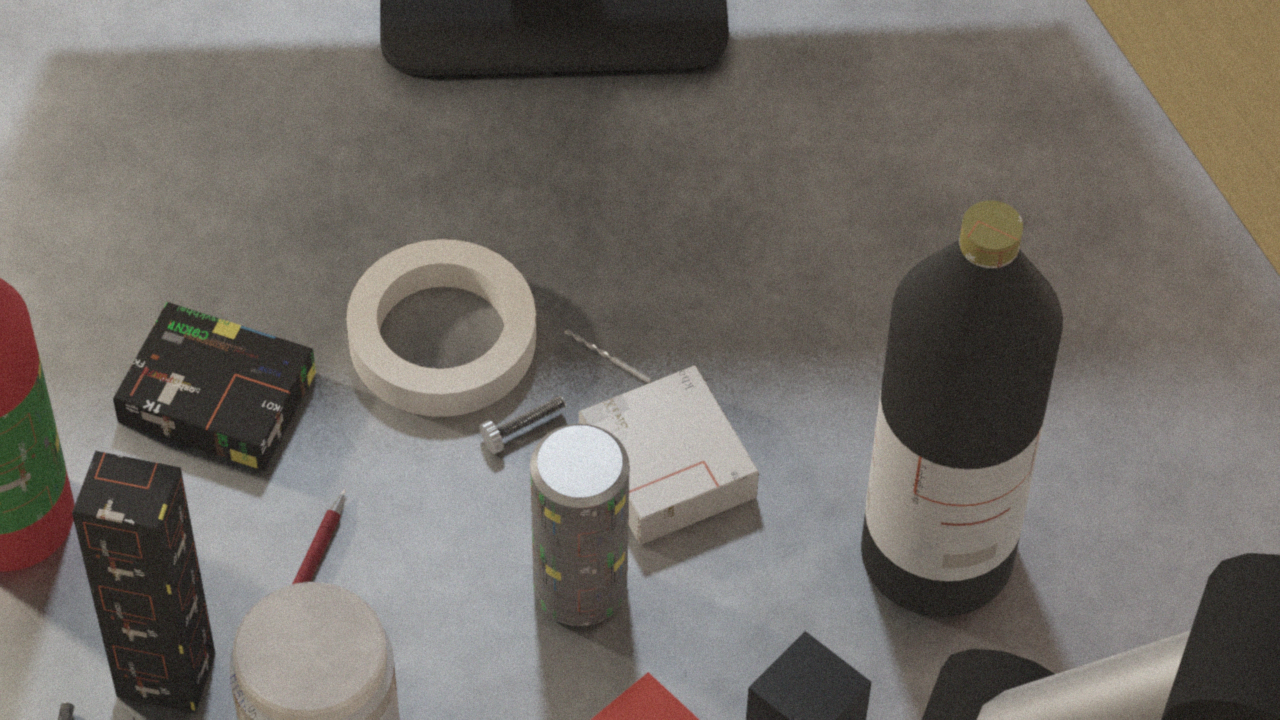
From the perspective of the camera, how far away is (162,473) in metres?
1.695

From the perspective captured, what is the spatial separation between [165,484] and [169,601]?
3.04 inches

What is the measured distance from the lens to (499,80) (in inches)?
82.39

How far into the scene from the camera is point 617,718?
5.882ft

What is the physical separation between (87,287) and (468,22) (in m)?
0.300

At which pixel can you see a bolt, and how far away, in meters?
[517,424], 1.933 meters

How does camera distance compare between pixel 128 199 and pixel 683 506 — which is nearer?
pixel 683 506

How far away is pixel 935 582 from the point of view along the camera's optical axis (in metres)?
1.848

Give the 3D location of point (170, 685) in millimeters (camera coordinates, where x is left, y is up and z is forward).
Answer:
(255, -177, 1816)

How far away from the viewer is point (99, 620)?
177.2cm

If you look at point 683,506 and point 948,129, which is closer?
point 683,506

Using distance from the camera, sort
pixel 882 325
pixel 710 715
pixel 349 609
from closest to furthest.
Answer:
pixel 349 609 < pixel 710 715 < pixel 882 325

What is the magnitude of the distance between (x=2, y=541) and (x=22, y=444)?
0.285ft

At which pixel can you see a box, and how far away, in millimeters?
[215,385], 1929 millimeters

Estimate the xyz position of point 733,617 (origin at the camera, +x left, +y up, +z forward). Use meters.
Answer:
(-0.053, -0.145, 1.877)

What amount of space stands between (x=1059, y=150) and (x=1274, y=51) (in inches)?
51.52

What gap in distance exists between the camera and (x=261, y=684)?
1.699m

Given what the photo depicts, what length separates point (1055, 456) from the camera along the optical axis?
1940 mm

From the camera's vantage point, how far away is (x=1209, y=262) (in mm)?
2020
